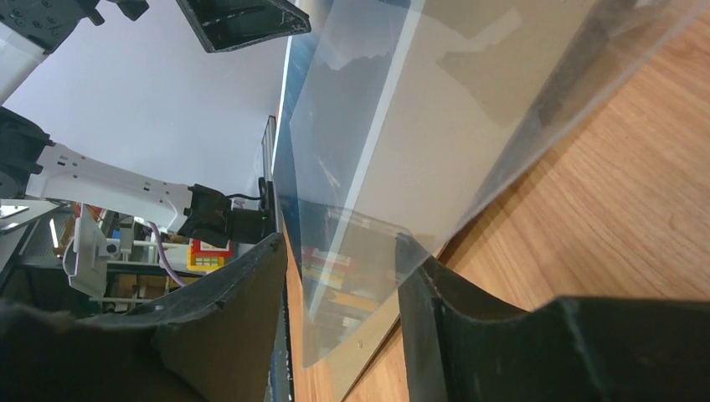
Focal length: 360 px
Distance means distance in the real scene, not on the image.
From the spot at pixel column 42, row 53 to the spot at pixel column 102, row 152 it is 58.0 centimetres.
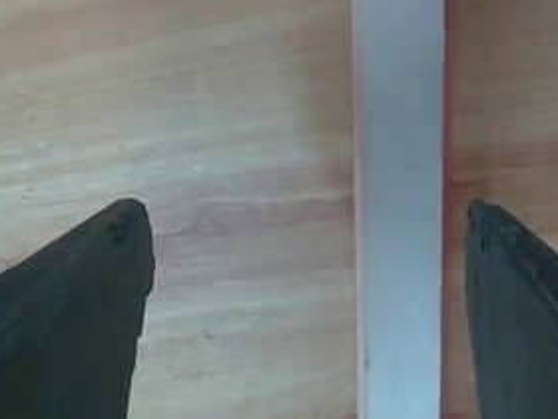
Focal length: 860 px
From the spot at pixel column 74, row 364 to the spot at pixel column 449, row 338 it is 10.2 centimetres.
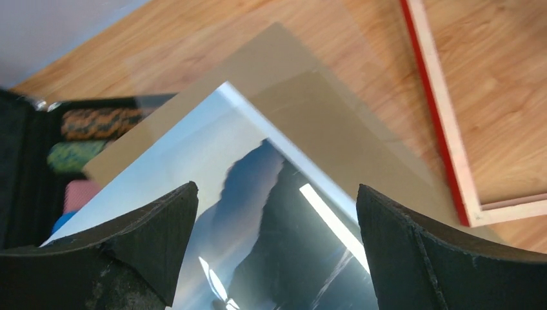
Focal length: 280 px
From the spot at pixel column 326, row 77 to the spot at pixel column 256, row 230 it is 21.0 centimetres.
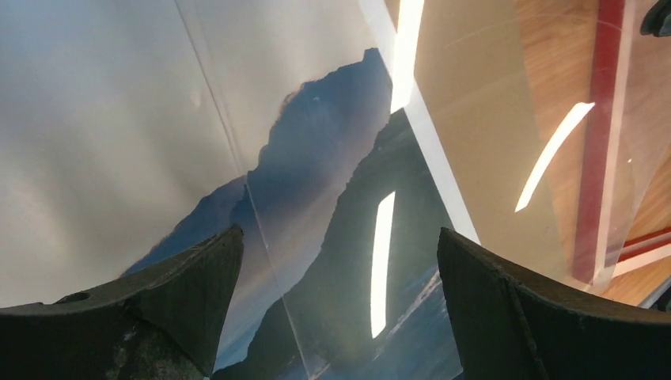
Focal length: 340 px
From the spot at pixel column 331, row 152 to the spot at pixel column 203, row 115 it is 6.6 centimetres.
